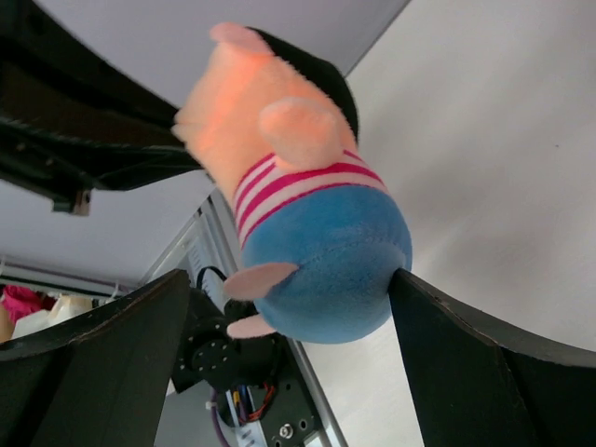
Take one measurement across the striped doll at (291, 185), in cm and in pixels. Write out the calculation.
Actual span ≈ 14.4 cm
Endpoints: (249, 29), (334, 342)
Span in the image = √((334 − 249)² + (342 − 29)²) = 324 px
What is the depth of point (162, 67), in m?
0.465
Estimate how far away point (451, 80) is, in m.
0.371
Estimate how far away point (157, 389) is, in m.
0.114
